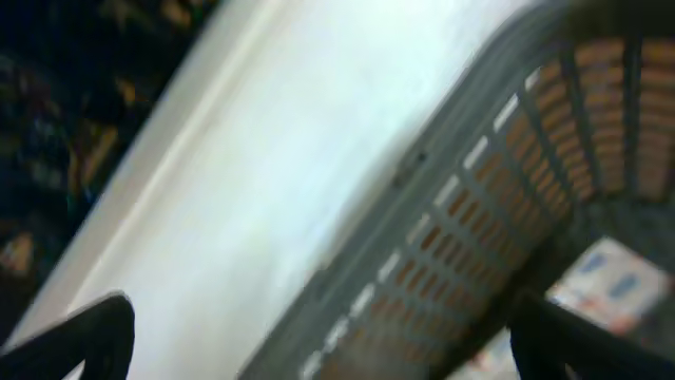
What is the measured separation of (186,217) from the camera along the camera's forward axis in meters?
0.309

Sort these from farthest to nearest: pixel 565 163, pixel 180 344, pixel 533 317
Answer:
1. pixel 180 344
2. pixel 565 163
3. pixel 533 317

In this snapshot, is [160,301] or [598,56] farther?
[160,301]

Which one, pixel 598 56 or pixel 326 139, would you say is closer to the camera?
pixel 598 56

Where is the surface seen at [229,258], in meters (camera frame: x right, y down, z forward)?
(-0.112, 0.069, 0.351)

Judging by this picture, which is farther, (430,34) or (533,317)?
(430,34)

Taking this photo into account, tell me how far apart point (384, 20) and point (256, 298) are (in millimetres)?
326

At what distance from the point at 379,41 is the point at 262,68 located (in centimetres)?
12.4

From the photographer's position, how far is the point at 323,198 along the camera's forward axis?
38.6 cm

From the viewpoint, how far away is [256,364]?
259 mm

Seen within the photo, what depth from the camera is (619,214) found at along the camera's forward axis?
0.352m

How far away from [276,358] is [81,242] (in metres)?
0.197

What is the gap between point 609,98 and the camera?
24.6 cm

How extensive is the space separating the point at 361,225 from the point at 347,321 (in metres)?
0.082

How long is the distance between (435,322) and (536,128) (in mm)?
204

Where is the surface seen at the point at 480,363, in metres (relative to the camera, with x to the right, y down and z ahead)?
(0.128, 0.156, 0.307)

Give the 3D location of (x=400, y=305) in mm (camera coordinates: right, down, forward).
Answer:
(54, 100, 299)

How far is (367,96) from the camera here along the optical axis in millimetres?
358

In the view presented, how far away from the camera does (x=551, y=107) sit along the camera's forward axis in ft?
0.856

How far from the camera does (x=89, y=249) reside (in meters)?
0.289

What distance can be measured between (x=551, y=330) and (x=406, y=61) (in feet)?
1.106

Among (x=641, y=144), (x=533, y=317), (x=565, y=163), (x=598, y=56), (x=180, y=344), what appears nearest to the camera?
(x=533, y=317)

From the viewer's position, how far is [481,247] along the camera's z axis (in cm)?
32.3
